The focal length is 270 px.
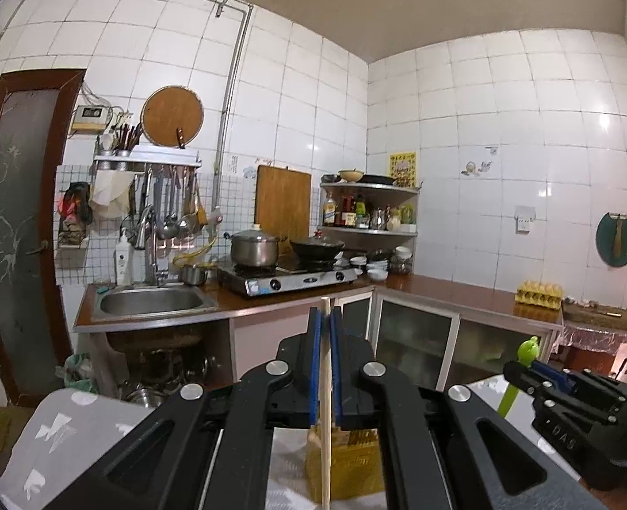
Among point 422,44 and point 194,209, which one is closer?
point 194,209

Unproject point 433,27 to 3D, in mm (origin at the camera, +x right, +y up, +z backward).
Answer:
(926, 1786, -1424)

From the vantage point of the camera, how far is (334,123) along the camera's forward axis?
2.023 meters

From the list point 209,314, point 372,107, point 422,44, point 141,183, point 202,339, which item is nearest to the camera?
point 209,314

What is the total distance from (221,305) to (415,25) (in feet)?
7.695

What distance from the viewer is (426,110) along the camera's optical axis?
1836mm

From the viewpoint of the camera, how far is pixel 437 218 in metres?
1.864

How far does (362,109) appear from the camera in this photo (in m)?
2.221

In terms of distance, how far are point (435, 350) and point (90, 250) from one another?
1.907 metres

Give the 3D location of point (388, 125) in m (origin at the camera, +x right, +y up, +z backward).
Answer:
(0.643, 1.121, -2.121)

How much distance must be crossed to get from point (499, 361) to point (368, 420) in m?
1.454

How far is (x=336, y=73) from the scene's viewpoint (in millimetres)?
1971

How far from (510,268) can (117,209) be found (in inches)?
89.58

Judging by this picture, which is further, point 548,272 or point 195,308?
point 548,272

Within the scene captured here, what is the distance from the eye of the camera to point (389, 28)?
1574mm

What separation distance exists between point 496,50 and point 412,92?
856mm

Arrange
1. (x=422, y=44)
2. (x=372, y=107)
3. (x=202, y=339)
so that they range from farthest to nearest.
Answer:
(x=372, y=107), (x=422, y=44), (x=202, y=339)

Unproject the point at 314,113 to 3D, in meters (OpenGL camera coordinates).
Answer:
(-0.003, 1.075, -1.884)

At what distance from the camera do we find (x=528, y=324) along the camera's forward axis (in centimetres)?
92.7

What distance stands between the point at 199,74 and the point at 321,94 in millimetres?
1001

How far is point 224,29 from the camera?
1.277 m

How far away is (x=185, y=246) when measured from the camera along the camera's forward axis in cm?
137.6

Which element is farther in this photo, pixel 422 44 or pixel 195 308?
pixel 422 44
